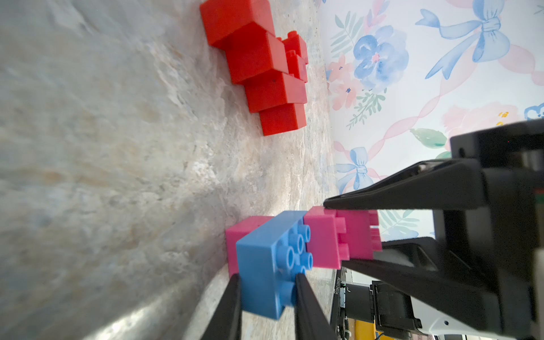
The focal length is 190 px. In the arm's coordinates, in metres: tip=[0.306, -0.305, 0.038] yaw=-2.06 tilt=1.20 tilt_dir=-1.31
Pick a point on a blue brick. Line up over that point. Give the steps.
Blue brick: pixel (265, 255)
Where the gripper would land: (268, 280)
Error right in the picture ≈ -0.016 m
Error up in the picture ≈ 0.014 m
Picture right, in the arm's axes = (cos(yaw), sin(yaw)) = (cos(-2.06), sin(-2.06)) = (-0.470, -0.883)
Picture up, in the arm's axes = (-sin(yaw), cos(yaw)) = (0.883, -0.470)
Move = error right × picture right + error up × picture up = -0.016 × (-0.470, -0.883) + 0.014 × (0.883, -0.470) = (0.020, 0.008) m
Goal = tip + move = (0.306, -0.305) + (0.020, 0.008) = (0.326, -0.297) m
Distance to move = √(0.020² + 0.008²) = 0.022 m
Lined up to begin with (within 0.02 m)? 0.022 ≥ 0.02, so no
